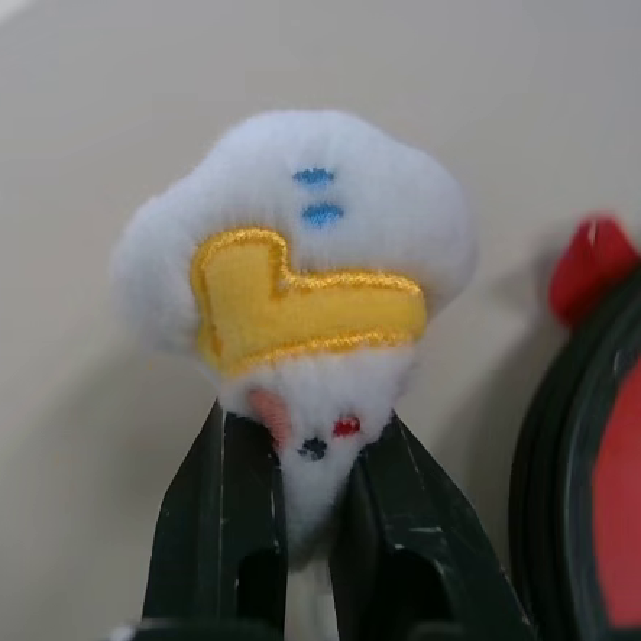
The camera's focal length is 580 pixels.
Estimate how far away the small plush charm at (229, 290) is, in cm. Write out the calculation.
Real size ~ 4.3 cm
Edge pixels: (123, 234), (403, 383)
Apparent size = sqrt((403 - 123)**2 + (383 - 234)**2) = 317 px
Distance from the camera = focal length * real size / apparent size = 580 * 4.3 / 317 = 7.9 cm
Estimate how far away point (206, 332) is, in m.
0.078
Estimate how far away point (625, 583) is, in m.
0.107
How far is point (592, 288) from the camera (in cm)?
13.7
